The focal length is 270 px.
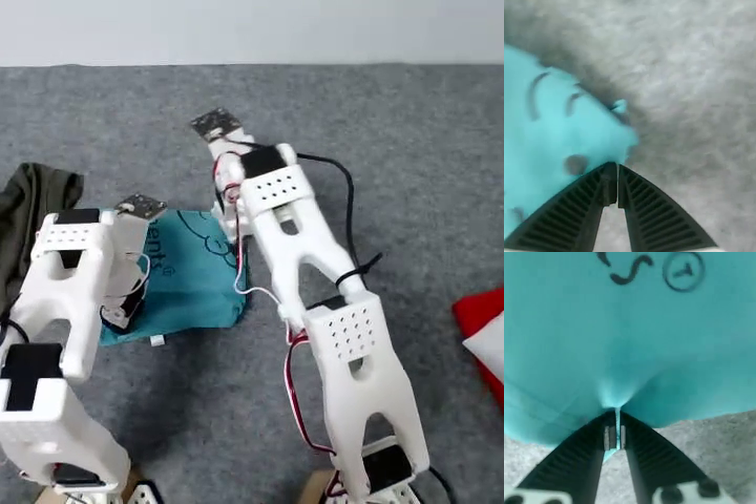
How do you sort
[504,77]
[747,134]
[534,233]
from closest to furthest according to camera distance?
[534,233], [504,77], [747,134]

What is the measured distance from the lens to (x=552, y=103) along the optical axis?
112 mm

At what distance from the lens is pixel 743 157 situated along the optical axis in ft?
0.439

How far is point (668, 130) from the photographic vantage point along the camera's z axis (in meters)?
0.131

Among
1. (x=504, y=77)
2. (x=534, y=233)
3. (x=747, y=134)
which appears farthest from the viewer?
(x=747, y=134)

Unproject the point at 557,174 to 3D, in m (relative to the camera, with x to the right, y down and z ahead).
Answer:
(-0.033, 0.022, 0.121)

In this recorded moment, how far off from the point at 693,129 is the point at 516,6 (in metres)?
0.096

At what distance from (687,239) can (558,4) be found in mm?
105

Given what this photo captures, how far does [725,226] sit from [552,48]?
12.5 centimetres

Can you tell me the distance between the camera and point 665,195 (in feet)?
0.347

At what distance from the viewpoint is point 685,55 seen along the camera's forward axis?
0.400 feet

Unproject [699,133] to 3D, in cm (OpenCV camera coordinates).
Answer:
(3.4, 0.4, 13.1)

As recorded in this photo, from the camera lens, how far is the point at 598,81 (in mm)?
125

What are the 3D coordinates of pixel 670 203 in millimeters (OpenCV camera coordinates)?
(15, 29, 100)

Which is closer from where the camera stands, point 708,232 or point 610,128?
point 610,128

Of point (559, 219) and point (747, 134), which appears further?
point (747, 134)

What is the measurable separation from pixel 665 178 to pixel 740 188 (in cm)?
3.9

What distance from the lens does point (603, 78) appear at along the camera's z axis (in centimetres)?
12.5

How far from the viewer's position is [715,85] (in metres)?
0.125

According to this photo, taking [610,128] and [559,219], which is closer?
[559,219]

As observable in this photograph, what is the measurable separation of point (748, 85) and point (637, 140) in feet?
0.190

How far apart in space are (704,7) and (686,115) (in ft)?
0.157

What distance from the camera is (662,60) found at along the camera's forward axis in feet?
0.402
